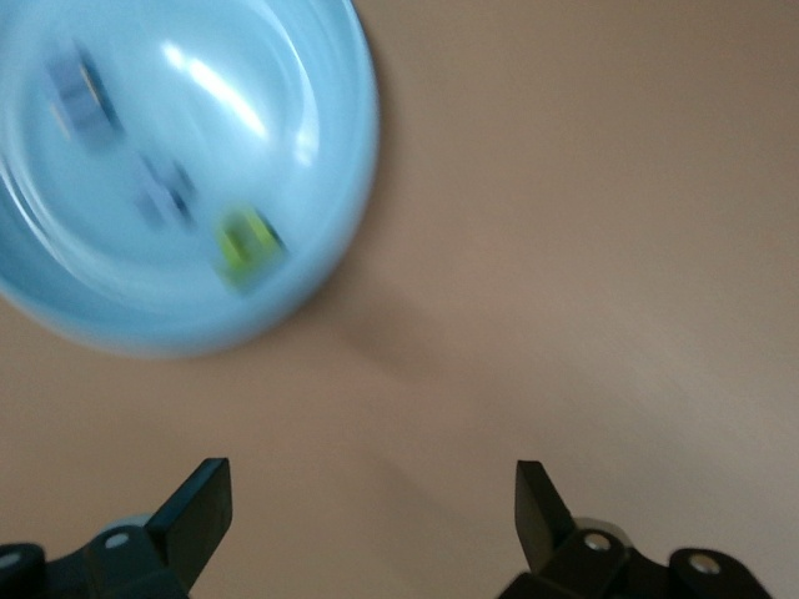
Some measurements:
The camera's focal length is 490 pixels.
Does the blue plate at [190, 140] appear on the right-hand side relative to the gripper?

No

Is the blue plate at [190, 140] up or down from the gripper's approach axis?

Up

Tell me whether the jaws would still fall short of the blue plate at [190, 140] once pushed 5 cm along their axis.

Yes

